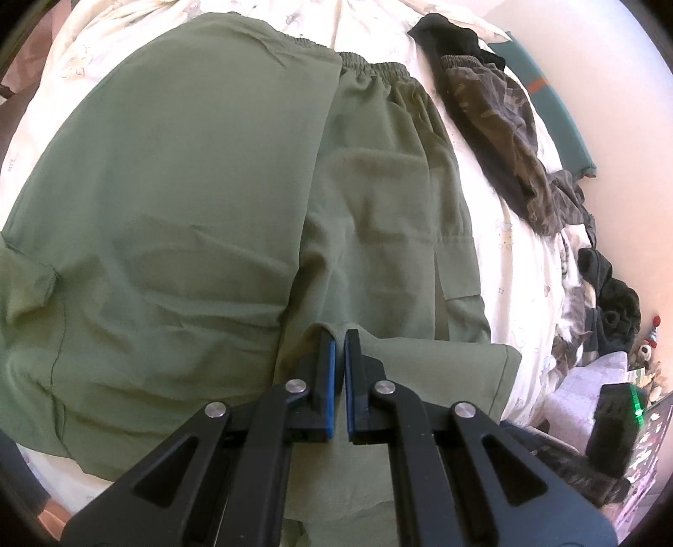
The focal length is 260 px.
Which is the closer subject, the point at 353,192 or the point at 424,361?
the point at 424,361

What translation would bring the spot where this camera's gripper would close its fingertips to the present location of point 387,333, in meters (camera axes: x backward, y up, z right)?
(-0.066, -0.014, 0.039)

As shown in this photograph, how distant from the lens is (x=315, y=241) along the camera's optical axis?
18.1 cm

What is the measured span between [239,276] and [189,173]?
0.082 m

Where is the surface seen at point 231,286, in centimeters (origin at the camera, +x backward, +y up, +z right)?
(-15.2, -0.9, -6.6)

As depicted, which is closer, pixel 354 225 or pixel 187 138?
pixel 187 138

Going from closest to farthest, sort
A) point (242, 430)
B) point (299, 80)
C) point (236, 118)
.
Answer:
point (242, 430) < point (236, 118) < point (299, 80)

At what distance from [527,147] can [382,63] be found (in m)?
0.283

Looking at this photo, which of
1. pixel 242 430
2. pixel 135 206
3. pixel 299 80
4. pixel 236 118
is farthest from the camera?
pixel 299 80

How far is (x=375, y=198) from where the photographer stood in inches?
9.05

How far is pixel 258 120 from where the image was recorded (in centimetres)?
17.7

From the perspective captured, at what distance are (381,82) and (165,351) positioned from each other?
0.359 m

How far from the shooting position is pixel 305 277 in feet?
0.561

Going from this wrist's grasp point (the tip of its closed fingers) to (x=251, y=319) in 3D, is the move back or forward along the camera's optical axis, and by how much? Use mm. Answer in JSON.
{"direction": "forward", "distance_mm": 23}

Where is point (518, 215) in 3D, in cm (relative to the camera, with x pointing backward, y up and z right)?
(-38.0, 10.1, 33.1)

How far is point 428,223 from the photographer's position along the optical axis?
246 mm

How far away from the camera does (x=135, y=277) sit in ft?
0.409

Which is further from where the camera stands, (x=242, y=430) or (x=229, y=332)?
(x=229, y=332)

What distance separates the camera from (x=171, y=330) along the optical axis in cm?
13.1

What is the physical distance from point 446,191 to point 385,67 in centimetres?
20.5

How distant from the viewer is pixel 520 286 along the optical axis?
330mm

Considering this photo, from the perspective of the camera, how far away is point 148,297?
0.128m

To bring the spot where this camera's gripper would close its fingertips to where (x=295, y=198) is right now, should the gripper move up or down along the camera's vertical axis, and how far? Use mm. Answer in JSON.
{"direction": "up", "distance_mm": 88}

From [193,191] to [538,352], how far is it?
499 mm

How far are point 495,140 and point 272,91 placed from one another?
352 millimetres

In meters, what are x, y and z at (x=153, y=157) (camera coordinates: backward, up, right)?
(-0.137, 0.080, -0.131)

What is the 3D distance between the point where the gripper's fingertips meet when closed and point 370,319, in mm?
70
